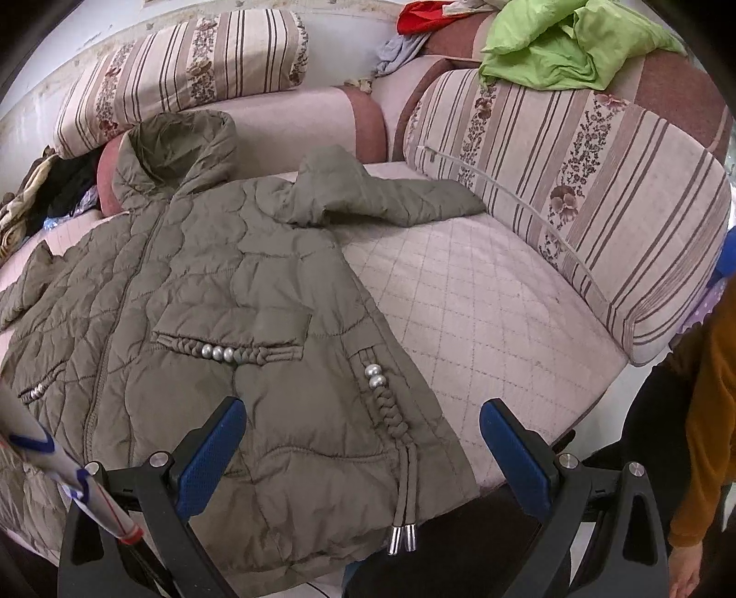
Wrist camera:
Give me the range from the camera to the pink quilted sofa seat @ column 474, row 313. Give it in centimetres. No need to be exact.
30 centimetres.

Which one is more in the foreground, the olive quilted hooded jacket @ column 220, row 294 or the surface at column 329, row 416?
The surface at column 329, row 416.

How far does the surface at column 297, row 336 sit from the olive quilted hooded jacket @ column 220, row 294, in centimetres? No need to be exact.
9 centimetres.

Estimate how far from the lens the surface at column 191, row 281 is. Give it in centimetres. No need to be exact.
25 centimetres.

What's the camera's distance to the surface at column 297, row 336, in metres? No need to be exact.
0.22 metres.

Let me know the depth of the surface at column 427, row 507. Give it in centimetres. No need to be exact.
13 centimetres.

